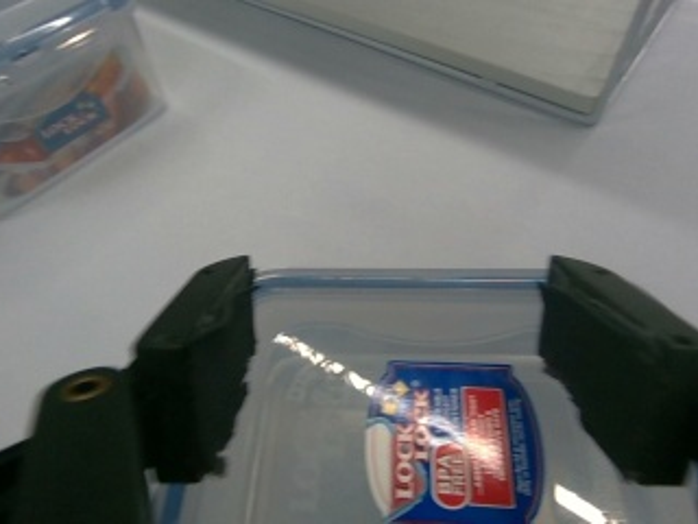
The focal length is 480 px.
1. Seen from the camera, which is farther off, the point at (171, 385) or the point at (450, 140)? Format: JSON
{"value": "point at (450, 140)"}
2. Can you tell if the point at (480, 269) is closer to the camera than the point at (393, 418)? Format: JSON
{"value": false}
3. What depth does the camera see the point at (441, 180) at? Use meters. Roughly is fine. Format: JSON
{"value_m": 0.22}
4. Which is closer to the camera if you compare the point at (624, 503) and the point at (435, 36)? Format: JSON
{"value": "point at (624, 503)"}
